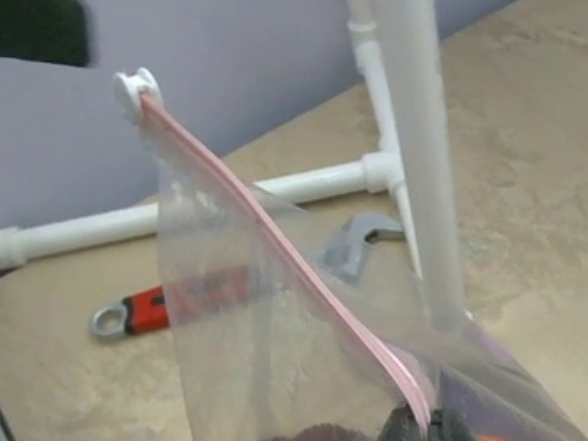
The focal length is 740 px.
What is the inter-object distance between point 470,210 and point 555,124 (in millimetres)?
135

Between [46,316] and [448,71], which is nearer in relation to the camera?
[46,316]

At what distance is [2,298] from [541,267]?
1.455 ft

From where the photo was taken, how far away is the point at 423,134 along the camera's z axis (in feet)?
1.164

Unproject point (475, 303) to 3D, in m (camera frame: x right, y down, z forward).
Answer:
(0.139, 0.063, 0.548)

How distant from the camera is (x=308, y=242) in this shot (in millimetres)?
622

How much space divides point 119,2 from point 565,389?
0.454 metres

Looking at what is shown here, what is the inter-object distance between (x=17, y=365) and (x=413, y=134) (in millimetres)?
396

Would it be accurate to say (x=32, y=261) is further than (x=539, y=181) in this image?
Yes

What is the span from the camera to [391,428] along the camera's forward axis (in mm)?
122

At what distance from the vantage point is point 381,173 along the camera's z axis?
2.056 ft

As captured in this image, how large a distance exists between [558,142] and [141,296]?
0.382 meters

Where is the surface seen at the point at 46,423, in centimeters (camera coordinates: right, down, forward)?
(-17.6, 14.8, 56.1)

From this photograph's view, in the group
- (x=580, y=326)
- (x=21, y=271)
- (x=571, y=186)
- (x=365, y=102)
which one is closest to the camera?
(x=580, y=326)

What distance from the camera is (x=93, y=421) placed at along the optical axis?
0.553m

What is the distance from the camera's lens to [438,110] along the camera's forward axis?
0.348m

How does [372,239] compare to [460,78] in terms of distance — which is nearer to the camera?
[372,239]

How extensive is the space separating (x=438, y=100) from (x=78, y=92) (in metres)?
0.393

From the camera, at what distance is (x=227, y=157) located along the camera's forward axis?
0.721 meters

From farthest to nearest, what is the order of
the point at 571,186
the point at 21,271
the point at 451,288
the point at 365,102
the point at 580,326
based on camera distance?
the point at 365,102 > the point at 21,271 > the point at 571,186 > the point at 580,326 > the point at 451,288

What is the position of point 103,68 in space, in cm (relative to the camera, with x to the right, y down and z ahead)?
(-15.0, -12.2, 65.4)

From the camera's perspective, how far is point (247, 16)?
695mm

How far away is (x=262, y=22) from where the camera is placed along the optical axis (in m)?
0.707
